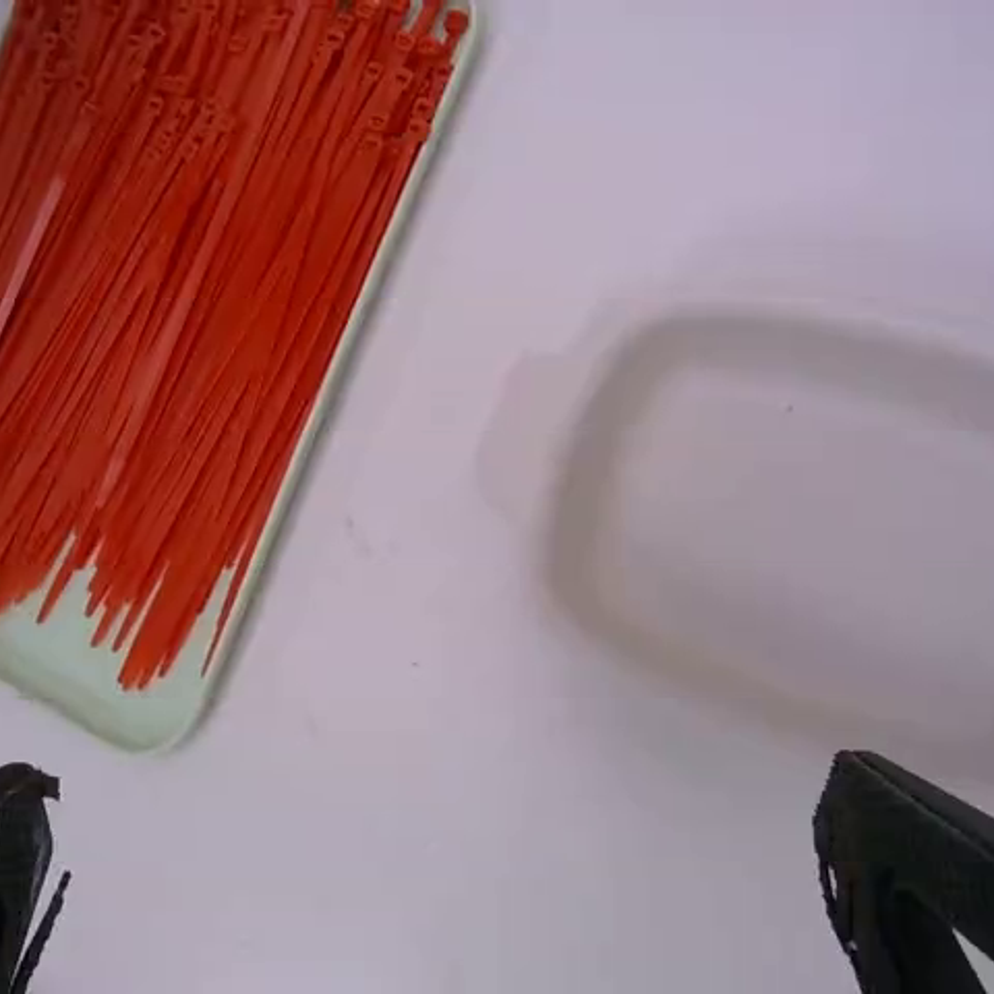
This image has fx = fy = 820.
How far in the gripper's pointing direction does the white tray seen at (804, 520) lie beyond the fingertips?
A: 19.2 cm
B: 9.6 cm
A: 19.2 cm
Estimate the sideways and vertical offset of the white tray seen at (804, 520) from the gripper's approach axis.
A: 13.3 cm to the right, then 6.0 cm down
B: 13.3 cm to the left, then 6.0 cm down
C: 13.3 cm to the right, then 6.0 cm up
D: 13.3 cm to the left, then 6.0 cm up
A: 13.3 cm to the right, then 6.0 cm down
